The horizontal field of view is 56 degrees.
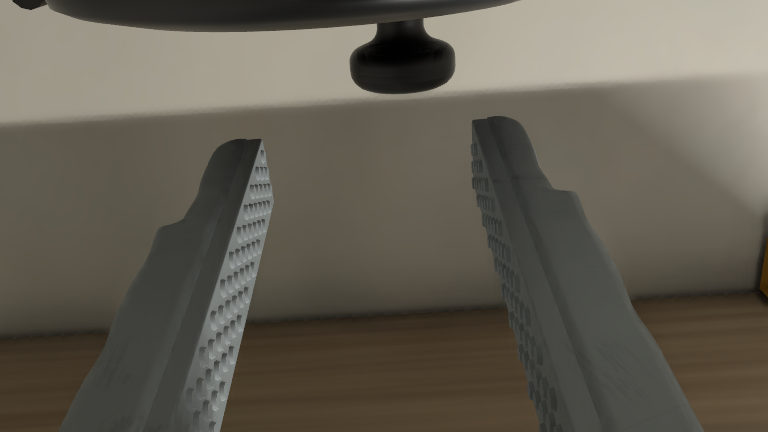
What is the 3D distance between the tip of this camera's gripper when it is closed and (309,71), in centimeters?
36.4

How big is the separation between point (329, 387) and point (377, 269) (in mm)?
109

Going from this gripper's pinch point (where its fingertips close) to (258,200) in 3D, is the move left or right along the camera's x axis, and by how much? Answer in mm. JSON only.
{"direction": "left", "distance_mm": 23}

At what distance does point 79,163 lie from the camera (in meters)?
0.544

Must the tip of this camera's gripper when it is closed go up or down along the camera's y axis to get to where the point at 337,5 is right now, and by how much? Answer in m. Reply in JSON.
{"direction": "up", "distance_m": 0.017}

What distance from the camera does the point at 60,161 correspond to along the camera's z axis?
54.3cm

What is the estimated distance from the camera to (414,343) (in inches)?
21.92

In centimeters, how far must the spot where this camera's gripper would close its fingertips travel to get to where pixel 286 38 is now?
36.4

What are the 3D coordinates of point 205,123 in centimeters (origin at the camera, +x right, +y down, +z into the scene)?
(-13.1, -6.8, 53.2)

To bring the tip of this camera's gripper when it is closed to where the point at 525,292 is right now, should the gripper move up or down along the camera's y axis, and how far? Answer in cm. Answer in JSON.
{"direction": "down", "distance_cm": 2.4}

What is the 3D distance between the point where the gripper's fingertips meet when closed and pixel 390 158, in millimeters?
377

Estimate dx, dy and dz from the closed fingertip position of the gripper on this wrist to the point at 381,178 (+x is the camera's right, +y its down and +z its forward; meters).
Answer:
(0.001, -0.016, 0.382)

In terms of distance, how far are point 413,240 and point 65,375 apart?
0.284 m

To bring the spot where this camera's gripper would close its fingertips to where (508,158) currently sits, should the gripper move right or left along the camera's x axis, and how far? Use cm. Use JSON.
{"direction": "right", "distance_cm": 2.8}

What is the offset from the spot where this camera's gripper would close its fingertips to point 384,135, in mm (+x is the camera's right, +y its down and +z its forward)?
(4, -47, 369)

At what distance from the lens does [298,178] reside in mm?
550

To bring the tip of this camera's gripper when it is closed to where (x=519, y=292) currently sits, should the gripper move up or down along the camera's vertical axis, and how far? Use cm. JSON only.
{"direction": "down", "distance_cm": 2.5}

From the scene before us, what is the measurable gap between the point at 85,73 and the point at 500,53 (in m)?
0.295

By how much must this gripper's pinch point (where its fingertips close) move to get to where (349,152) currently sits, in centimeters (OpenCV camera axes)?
(-2.3, -3.5, 37.4)

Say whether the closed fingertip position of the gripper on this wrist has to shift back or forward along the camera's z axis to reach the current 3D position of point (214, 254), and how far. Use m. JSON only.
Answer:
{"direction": "back", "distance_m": 0.046}
